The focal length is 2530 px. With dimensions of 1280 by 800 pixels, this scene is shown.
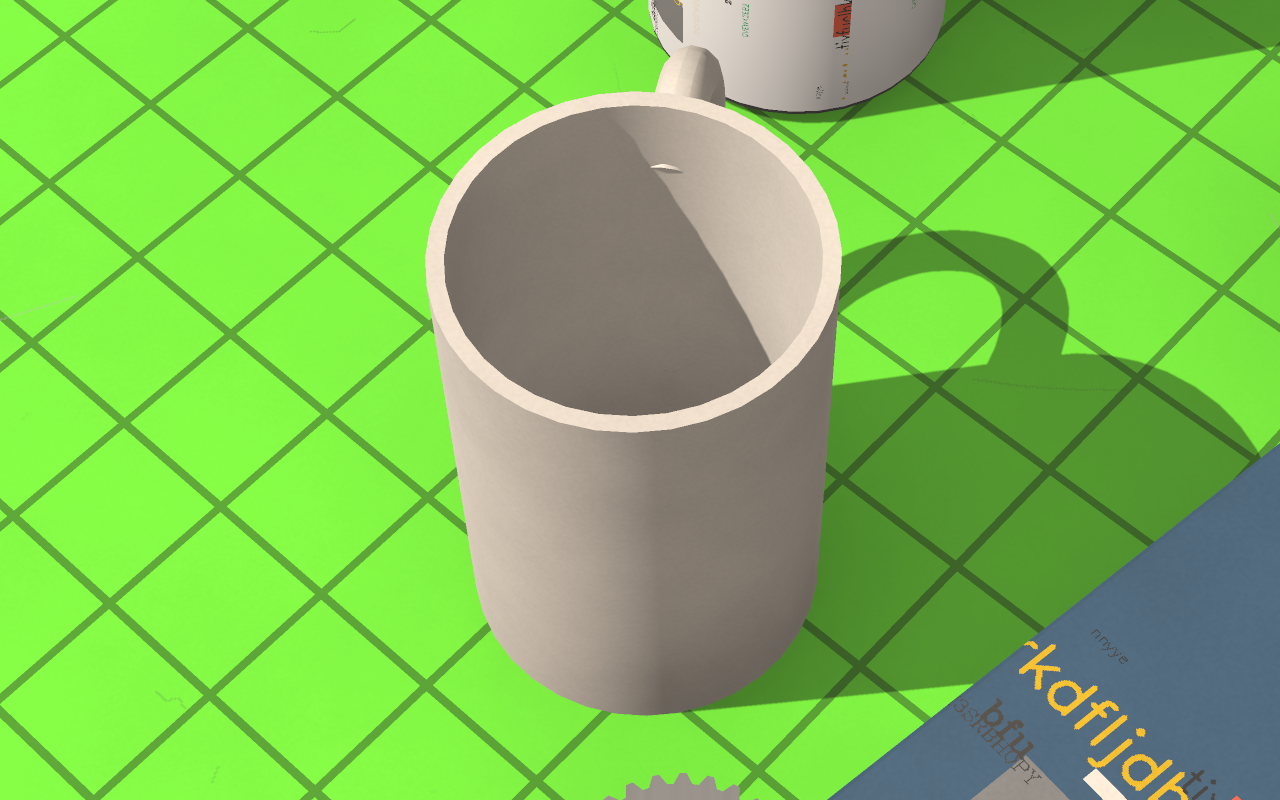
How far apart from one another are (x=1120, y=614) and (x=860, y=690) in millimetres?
101

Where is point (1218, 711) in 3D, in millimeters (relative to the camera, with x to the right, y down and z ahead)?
(86, 46, 376)

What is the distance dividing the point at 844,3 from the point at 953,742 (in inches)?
7.66

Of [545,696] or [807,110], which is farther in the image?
[807,110]

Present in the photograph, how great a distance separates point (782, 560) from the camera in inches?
17.65

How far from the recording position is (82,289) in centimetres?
53.2

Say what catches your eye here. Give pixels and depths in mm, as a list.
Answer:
- mug (638, 317): 478 mm

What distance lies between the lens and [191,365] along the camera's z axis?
0.521m

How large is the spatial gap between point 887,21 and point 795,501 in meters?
0.137

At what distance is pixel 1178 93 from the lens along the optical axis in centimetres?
55.3

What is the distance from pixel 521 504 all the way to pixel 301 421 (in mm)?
105

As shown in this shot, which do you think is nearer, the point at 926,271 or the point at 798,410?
the point at 798,410

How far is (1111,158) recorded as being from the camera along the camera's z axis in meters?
0.544

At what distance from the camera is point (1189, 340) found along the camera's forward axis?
1.701 ft

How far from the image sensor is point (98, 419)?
51.4 cm

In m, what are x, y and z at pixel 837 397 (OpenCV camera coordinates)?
(0.040, -0.001, 0.513)

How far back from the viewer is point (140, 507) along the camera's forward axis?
503 mm

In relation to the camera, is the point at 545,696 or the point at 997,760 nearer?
the point at 997,760
